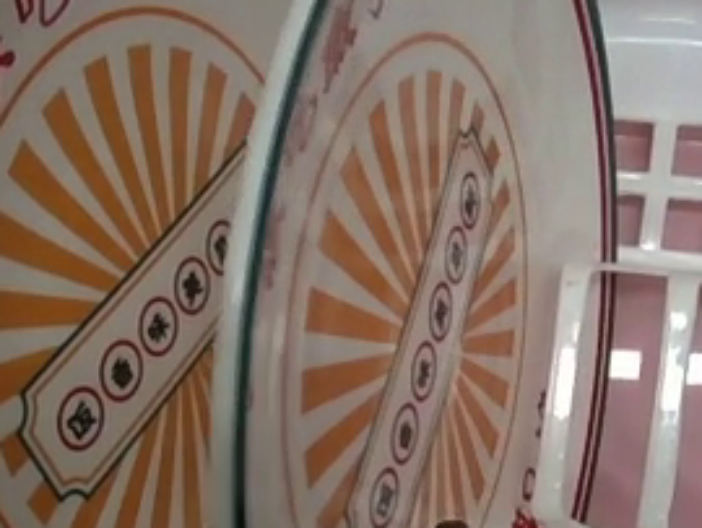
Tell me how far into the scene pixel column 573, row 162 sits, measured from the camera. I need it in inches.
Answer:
9.2 in
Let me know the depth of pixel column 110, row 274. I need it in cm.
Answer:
18.4 cm
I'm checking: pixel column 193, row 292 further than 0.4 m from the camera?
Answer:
no
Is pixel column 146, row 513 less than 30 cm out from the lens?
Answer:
yes
